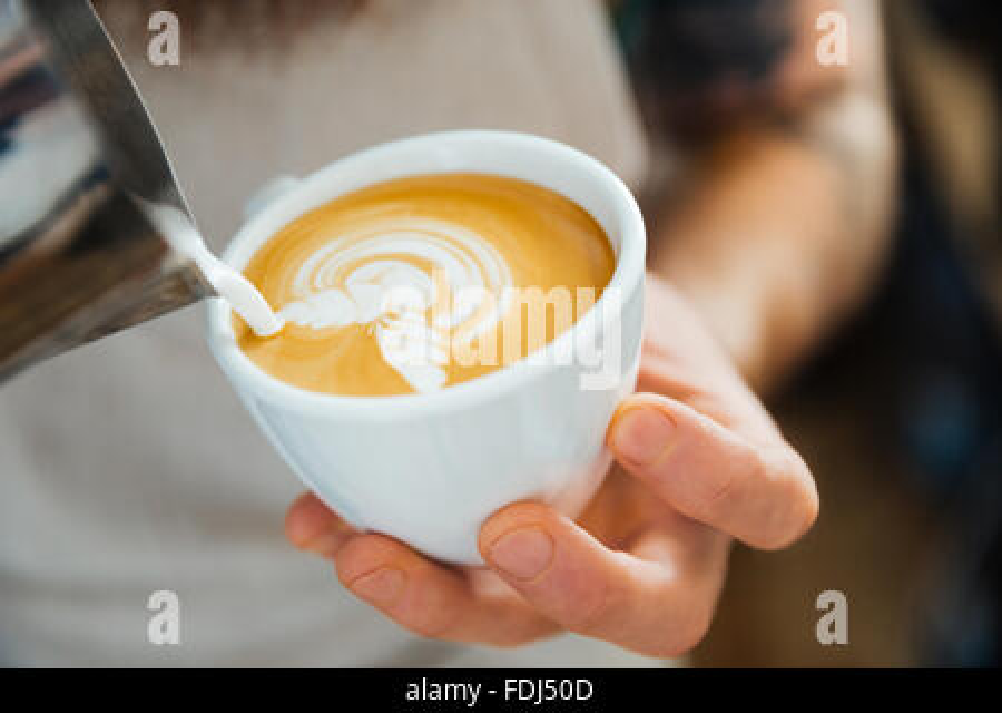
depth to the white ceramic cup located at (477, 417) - 29.3 cm
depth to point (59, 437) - 43.1 cm
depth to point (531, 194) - 35.4 cm
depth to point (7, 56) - 27.0 cm
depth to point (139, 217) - 28.0 cm
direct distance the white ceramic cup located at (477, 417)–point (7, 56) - 11.3 cm
